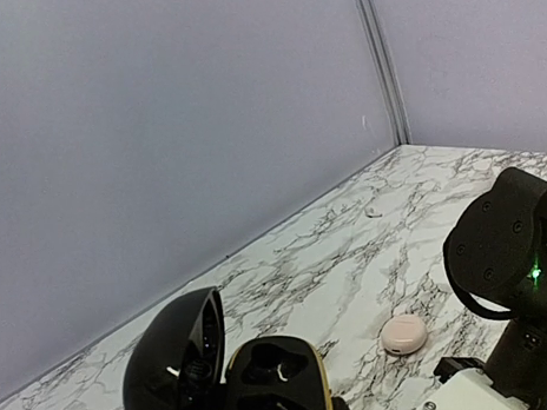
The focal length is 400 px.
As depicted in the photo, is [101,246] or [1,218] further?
[101,246]

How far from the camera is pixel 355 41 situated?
861mm

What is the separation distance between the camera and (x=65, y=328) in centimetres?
57.9

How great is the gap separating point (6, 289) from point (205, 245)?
1.179 ft

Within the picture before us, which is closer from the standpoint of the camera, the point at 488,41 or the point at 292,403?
the point at 292,403

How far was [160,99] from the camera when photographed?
62.9 centimetres

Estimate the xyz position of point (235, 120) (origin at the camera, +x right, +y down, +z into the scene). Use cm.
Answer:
(-7.0, -15.4, 71.4)

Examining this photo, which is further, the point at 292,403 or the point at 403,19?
the point at 403,19

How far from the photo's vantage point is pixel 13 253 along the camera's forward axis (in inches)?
20.53

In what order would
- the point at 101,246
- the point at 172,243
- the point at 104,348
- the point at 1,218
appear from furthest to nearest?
the point at 172,243 > the point at 101,246 > the point at 104,348 > the point at 1,218

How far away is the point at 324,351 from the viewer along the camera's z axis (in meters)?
0.42

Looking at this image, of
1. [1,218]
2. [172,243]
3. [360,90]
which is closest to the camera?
[1,218]

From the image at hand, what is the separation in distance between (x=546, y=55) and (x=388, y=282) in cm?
53.8

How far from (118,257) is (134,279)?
0.05m

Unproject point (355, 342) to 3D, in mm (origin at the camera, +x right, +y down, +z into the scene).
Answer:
(91, 153, 420)

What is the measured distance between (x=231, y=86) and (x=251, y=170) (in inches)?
6.34

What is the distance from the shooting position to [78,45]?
538mm

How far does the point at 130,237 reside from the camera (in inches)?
24.85

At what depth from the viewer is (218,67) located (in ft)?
2.23

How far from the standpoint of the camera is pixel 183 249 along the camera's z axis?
0.69 m

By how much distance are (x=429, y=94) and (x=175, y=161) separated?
603mm

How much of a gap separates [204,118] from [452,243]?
1.813ft

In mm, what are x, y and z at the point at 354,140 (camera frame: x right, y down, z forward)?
(185, -147, 894)
